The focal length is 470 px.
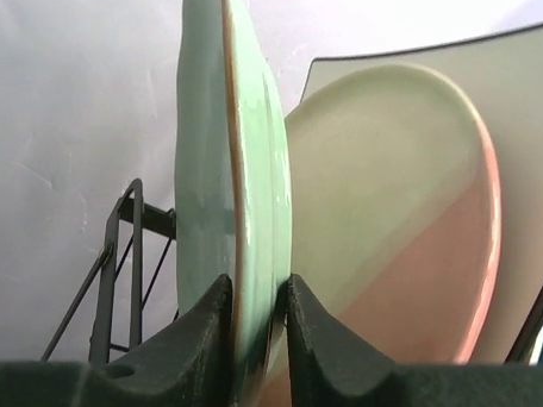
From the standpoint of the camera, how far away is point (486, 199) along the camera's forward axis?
0.502 feet

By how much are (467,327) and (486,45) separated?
13.0cm

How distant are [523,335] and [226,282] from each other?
9.4 cm

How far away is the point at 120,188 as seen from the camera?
37.3 centimetres

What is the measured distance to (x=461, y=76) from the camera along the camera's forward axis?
0.212 m

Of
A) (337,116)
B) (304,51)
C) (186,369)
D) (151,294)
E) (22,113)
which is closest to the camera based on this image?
(186,369)

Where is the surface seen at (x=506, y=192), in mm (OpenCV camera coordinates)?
(86, -4, 171)

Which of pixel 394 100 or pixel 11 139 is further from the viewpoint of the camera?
pixel 11 139

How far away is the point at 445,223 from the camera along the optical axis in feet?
0.537

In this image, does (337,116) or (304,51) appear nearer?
(337,116)

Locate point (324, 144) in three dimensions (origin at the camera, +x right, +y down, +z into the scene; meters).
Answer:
(0.028, -0.031, 0.251)

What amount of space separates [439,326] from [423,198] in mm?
51

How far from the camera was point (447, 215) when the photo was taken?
0.165 meters

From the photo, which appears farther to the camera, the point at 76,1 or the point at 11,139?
the point at 11,139

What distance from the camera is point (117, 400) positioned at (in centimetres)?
3.7

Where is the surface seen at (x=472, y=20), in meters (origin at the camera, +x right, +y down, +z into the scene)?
(0.197, -0.180, 0.469)

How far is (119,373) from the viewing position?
0.068m

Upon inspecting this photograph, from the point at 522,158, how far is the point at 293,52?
0.806 ft

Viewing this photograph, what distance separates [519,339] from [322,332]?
86mm

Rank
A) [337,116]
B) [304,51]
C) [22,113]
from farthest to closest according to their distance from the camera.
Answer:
[304,51]
[22,113]
[337,116]

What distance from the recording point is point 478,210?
0.154 metres

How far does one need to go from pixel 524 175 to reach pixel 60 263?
1.148 ft

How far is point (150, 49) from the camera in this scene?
318mm
